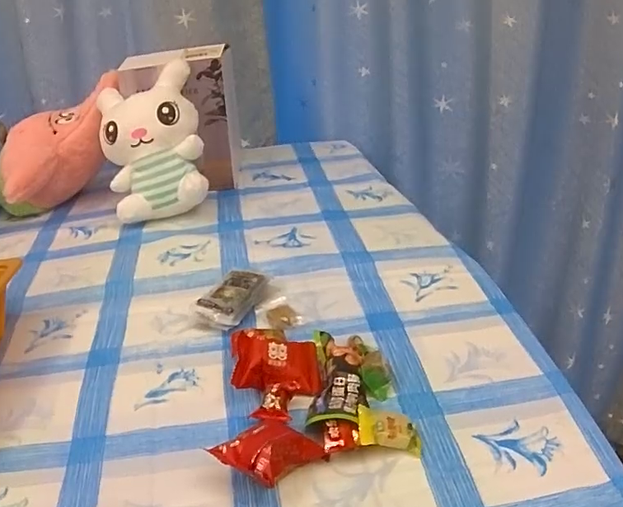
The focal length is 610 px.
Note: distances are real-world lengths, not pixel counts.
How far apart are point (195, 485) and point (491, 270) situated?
797 mm

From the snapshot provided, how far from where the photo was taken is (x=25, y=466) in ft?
1.255

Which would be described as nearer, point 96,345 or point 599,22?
point 96,345

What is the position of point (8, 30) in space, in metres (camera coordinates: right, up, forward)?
(-0.528, 0.432, 0.969)

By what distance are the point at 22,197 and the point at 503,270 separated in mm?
775

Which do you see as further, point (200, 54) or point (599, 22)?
point (599, 22)

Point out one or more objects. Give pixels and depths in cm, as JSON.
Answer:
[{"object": "snacks", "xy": [316, 401], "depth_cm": 41.4}]

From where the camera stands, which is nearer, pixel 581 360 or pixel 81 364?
pixel 81 364

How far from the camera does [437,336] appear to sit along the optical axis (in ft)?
1.631

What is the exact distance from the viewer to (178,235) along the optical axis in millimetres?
693

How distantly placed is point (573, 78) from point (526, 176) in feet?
0.619

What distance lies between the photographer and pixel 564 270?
1089mm

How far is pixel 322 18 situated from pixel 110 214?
463 millimetres

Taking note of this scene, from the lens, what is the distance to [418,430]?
399 millimetres

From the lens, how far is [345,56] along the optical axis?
96.8cm

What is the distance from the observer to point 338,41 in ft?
3.150

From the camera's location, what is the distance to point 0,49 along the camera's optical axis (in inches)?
39.01

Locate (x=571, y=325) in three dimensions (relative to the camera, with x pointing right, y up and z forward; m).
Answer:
(0.510, -0.122, 1.133)
